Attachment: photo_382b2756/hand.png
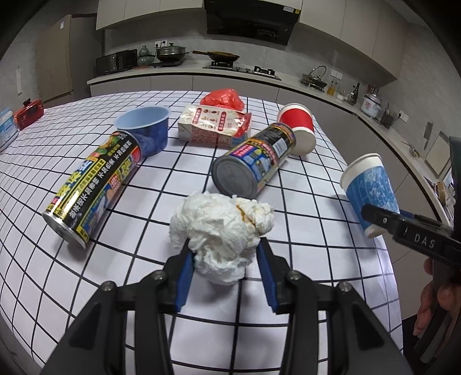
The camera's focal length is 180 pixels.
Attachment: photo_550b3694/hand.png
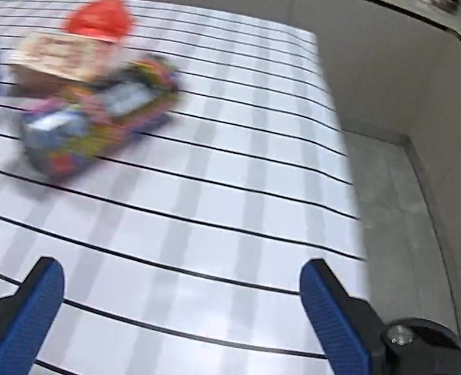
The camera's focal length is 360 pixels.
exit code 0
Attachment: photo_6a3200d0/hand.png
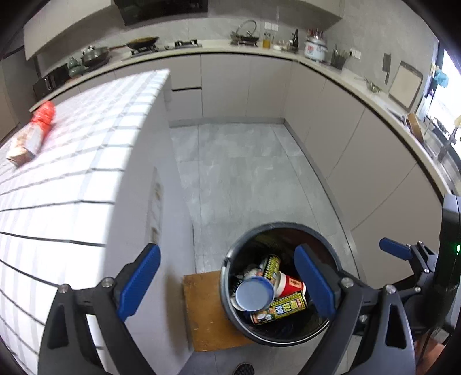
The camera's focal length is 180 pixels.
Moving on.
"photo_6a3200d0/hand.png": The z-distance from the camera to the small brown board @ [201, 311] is 43 cm.
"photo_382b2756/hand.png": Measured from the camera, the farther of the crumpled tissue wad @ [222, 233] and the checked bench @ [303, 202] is the checked bench.
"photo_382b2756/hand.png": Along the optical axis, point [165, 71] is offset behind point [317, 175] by 103 cm.
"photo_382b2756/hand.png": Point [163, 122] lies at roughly 21 cm from the camera.
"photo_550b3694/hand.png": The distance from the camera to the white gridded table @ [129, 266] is 20 cm.
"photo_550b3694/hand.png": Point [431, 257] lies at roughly 142 cm from the camera.
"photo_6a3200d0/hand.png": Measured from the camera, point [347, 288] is 6 cm away.
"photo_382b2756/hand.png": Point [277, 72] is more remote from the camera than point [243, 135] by 135 cm.
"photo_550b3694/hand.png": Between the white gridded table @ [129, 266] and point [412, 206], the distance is 174 cm.
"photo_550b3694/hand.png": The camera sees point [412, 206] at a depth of 163 cm.
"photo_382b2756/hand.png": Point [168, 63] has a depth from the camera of 135 cm.
